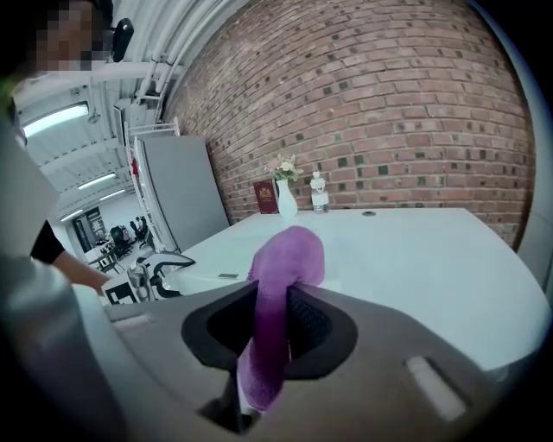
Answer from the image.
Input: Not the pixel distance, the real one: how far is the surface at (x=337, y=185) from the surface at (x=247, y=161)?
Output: Around 610mm.
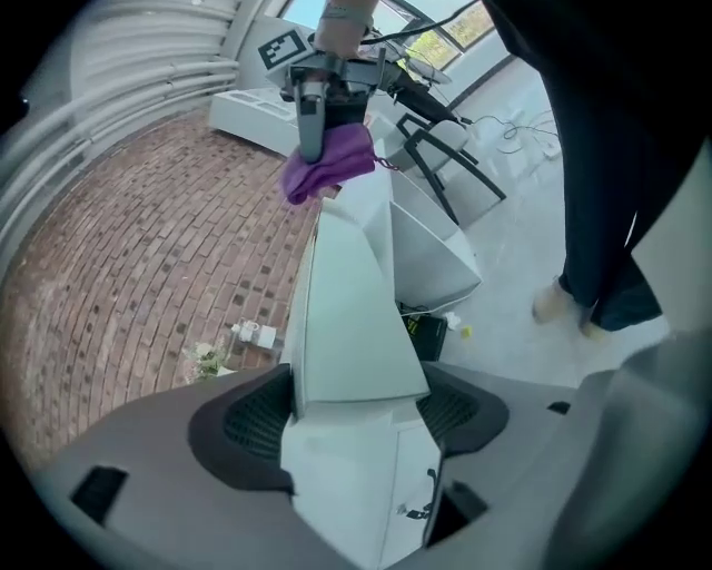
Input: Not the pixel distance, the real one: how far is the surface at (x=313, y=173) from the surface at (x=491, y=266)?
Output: Around 921mm.
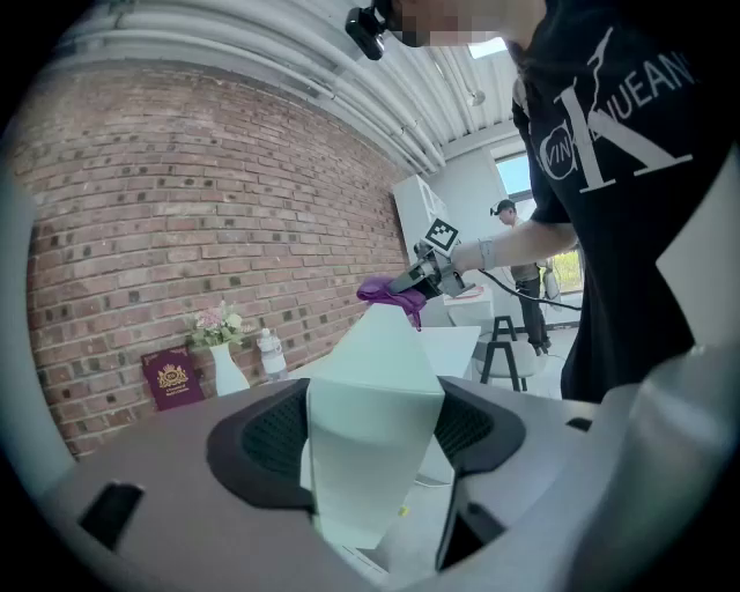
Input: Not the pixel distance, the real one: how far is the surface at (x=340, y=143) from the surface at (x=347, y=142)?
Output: Around 121mm.
